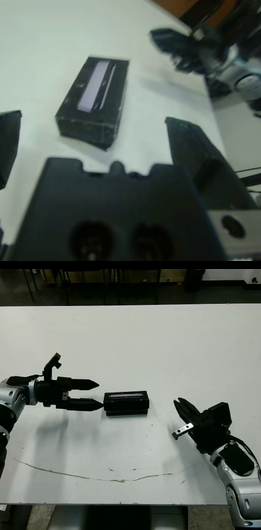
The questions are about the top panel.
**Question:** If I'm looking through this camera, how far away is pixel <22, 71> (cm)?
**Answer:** 16.6 centimeters.

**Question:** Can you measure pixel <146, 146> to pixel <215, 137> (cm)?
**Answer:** Somewhere around 16.6 centimeters.

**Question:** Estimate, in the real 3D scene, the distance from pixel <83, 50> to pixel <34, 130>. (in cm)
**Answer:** Roughly 17.2 centimeters.

